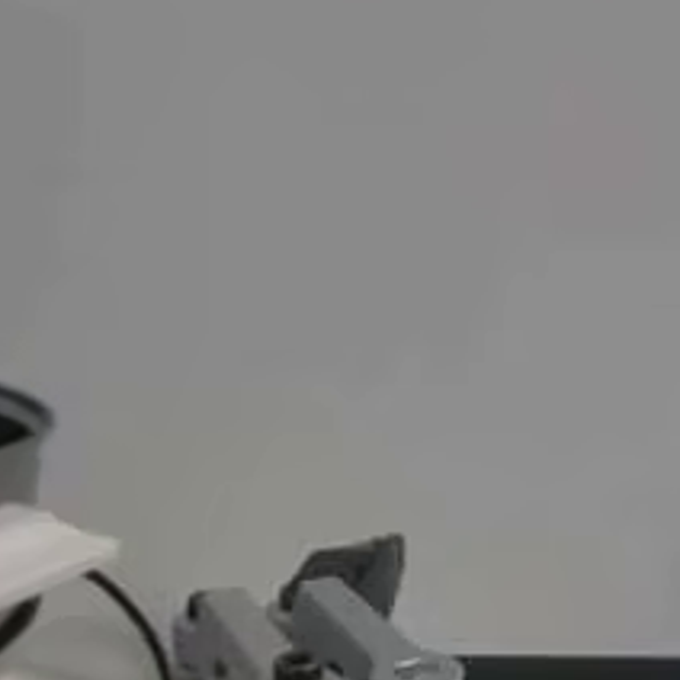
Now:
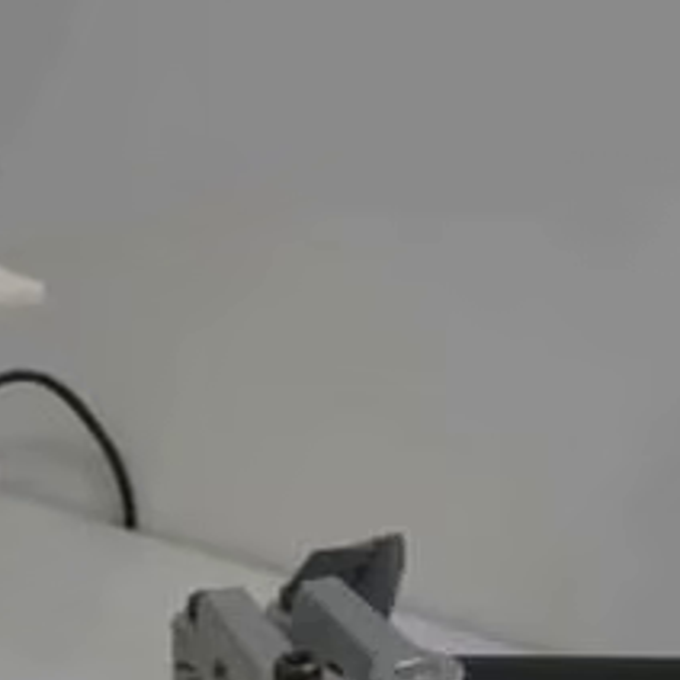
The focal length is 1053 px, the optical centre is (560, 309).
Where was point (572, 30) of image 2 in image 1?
[550, 205]
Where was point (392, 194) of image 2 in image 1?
[396, 366]
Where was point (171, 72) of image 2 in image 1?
[180, 268]
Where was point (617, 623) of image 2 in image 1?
out of view
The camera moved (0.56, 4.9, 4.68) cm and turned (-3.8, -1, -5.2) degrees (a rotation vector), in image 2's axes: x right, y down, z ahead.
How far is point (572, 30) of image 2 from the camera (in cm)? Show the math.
Match in image 1: (550, 205)
Lens distortion: small
With the camera's turn undone = (550, 205) rotated by (3.8, 1, 5.2) degrees = (581, 134)
Shift in y = 134 - 30 = 104 px
Pixels from centre = 134 - 309 = -175 px
Depth = (focal length × move down - pixels from centre × move ahead) / shift = (1053 × 4.9 - (-175) × 4.68) / 104 = (5159.7 - (-819)) / 104 = 5978.7 / 104 = 57.5 cm
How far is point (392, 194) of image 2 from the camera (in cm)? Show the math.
Match in image 1: (396, 366)
Lens distortion: small
With the camera's turn undone = (396, 366) rotated by (3.8, 1, 5.2) degrees = (414, 282)
Shift in y = 282 - 194 = 88 px
Pixels from centre = 282 - 309 = -27 px
Depth = (focal length × move down - pixels from centre × move ahead) / shift = (1053 × 4.9 - (-27) × 4.68) / 88 = (5159.7 - (-126.36)) / 88 = 5286.06 / 88 = 60.1 cm
